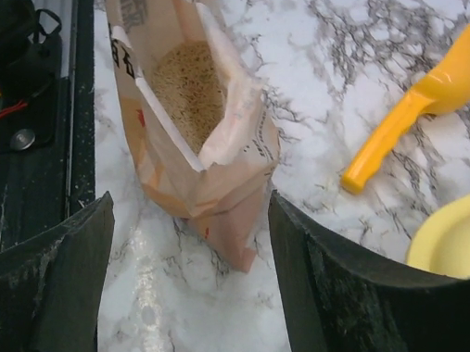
[request] Is the scoop at pixel (449,86) lost if only the right half of the frame is kept?
[reply] No.
[request] Suppose the picture were reflected as in a mirror. Where would the gripper sit relative to the scoop at pixel (449,86), left or right?
[reply] Right.
